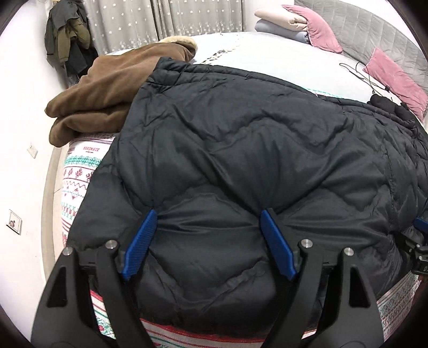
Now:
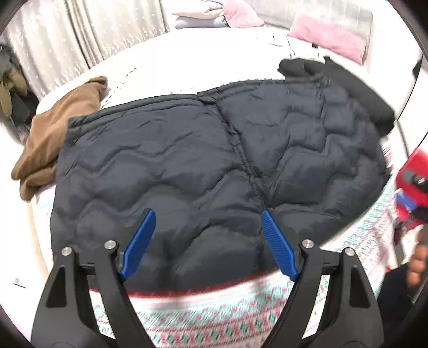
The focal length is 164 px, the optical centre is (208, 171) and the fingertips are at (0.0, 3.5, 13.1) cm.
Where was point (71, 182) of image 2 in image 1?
[155, 137]
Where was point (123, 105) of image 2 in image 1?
[243, 71]
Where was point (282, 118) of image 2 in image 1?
[405, 152]
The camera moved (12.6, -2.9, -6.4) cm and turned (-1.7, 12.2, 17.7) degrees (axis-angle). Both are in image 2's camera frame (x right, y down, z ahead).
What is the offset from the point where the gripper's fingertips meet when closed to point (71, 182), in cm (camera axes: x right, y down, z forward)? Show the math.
In image 1: (155, 137)
Lens distortion: too large to triangulate
Depth ≈ 18.8 cm
Right of the camera ≈ -21.3 cm
Down from the camera ≈ 1.9 cm
Offset = (right, down, depth) − fingertips = (-21.3, 1.9, 18.8) − (0.0, 3.5, 13.1) = (-21.3, -1.6, 5.7) cm
Is that point where the fingertips would close? no
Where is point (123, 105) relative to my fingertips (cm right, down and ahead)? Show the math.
In image 1: (243, 71)
Lens distortion: too large to triangulate
Depth ≈ 26.0 cm
Right of the camera ≈ -15.9 cm
Down from the camera ≈ -12.3 cm
Offset = (right, down, depth) − fingertips = (-15.9, -12.3, 26.0) − (0.0, 3.5, 13.1) = (-15.9, -15.8, 12.9) cm
Is that point where the fingertips would close? no
